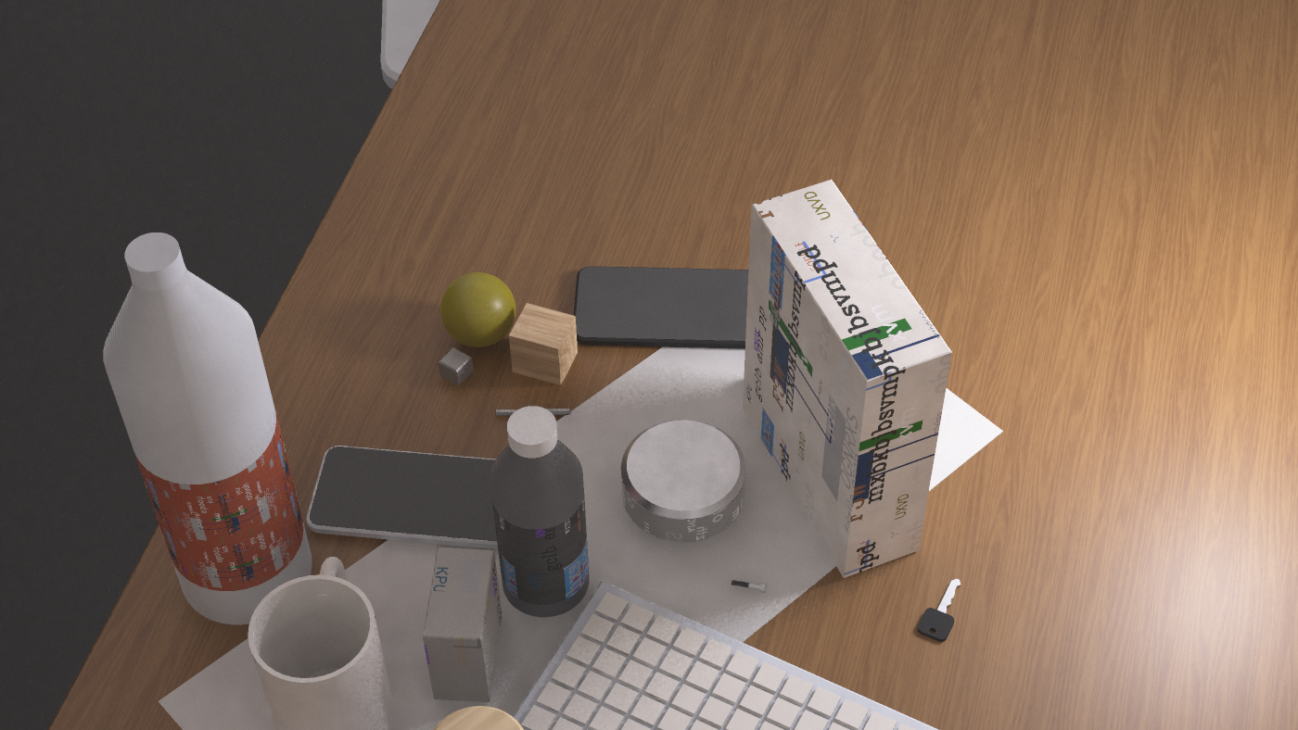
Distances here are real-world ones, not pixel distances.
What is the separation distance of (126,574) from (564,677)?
1.299 metres

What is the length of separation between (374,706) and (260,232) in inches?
65.77

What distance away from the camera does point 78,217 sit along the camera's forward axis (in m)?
2.792

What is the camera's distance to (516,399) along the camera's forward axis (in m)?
1.408

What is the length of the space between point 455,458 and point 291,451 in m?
0.119

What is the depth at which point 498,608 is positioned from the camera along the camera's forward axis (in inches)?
49.88

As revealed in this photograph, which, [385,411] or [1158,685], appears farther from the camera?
[385,411]

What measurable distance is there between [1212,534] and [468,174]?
2.079 ft

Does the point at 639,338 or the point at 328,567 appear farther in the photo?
the point at 639,338

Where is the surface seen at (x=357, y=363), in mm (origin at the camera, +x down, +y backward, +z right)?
(-1, -1431, -214)

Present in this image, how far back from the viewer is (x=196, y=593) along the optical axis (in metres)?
1.271

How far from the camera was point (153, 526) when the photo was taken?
2.442 m

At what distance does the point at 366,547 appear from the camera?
1.326 m

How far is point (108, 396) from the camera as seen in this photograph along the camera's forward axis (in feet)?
8.460

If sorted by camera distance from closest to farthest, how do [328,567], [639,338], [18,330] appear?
[328,567]
[639,338]
[18,330]

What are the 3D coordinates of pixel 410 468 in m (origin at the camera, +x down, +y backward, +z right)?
(0.072, -1.357, -0.166)

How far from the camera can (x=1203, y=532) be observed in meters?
1.327
